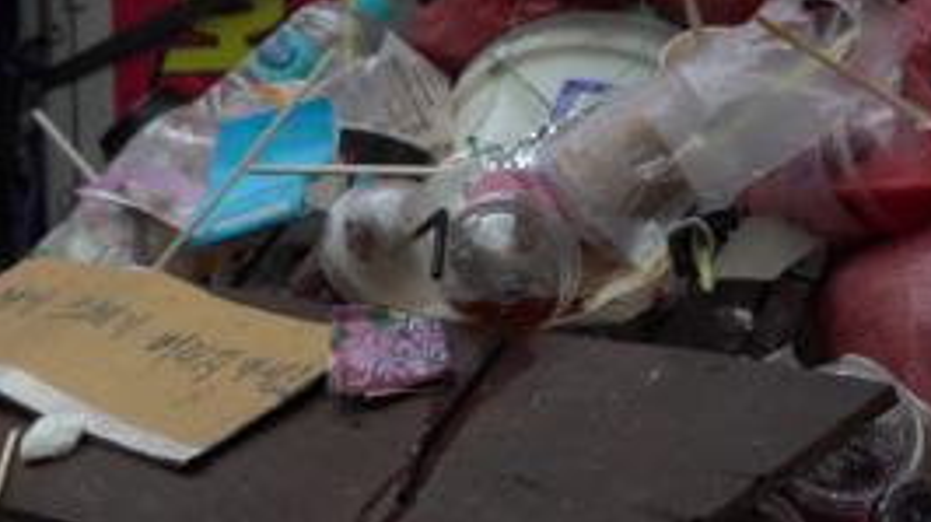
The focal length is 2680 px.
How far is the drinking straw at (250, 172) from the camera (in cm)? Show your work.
Edges: (333, 51), (160, 271)
Real size: about 39.5 cm
Size in the image = sqrt((333 - 160)^2 + (271 - 51)^2) = 280 px
Depth = focal length * real size / size in the image = 2680 * 39.5 / 280 = 378.1 cm
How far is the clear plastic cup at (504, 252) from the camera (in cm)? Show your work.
Edges: (513, 167), (513, 312)
Real size: about 17.5 cm
Size in the image = 312 - 167 = 145 px
Depth = focal length * real size / size in the image = 2680 * 17.5 / 145 = 323.4 cm
